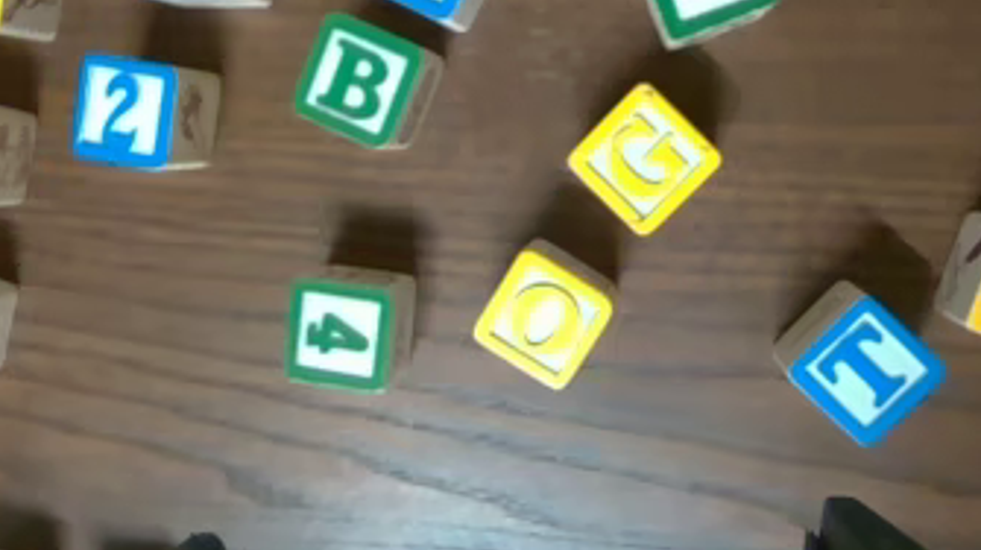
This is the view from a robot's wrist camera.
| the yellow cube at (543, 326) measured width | 1.2 inches. |
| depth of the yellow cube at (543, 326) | 10.3 inches. |
